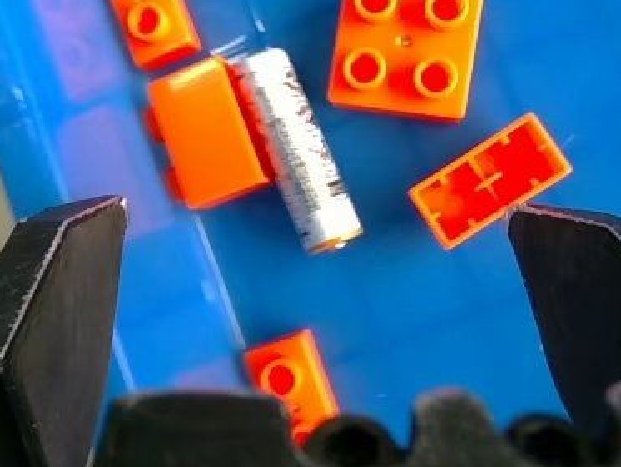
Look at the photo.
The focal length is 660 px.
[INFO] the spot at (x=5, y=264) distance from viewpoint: 7 centimeters
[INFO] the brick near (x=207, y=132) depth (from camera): 15 centimeters
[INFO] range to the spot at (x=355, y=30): 15 centimeters
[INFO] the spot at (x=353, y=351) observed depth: 15 centimeters
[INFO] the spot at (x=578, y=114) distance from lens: 15 centimeters
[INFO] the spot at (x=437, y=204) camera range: 15 centimeters
